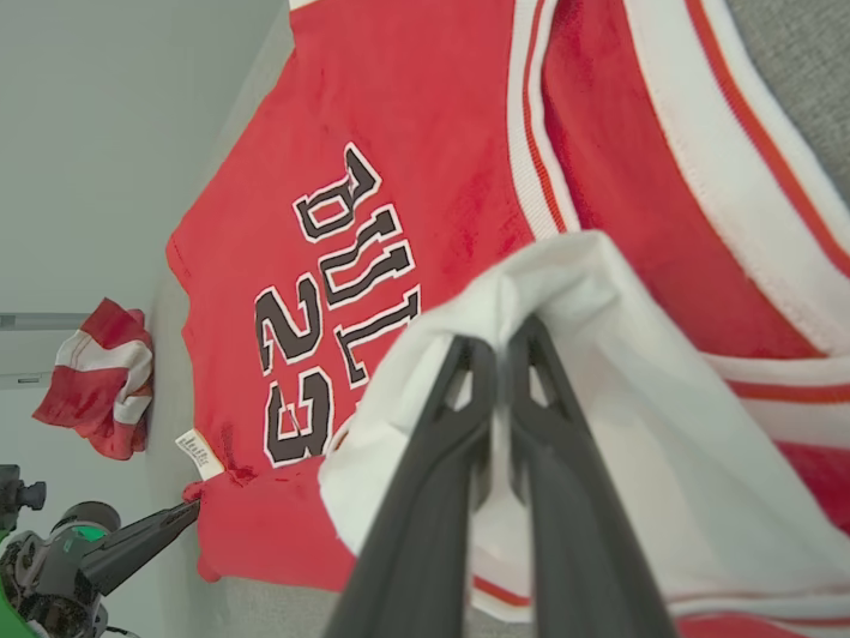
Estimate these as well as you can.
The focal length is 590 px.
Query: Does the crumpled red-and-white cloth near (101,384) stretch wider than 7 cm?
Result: yep
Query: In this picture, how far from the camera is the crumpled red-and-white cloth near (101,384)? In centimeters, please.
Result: 53.9 cm
